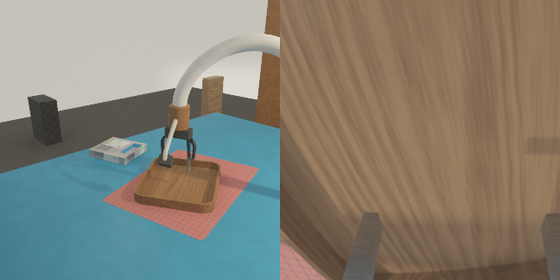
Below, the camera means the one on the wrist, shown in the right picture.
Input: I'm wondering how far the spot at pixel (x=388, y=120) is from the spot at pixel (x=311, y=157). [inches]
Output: Close to 2.4 in.
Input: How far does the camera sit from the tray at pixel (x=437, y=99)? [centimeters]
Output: Around 14.3 cm.
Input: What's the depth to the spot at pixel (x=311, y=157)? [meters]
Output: The camera is 0.176 m from the spot at pixel (x=311, y=157).
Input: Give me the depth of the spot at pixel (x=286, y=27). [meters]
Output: That's 0.125 m.
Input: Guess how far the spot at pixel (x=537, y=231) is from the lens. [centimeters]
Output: The spot at pixel (x=537, y=231) sits about 20.5 cm away.
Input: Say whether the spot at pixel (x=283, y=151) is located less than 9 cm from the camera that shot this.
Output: nope
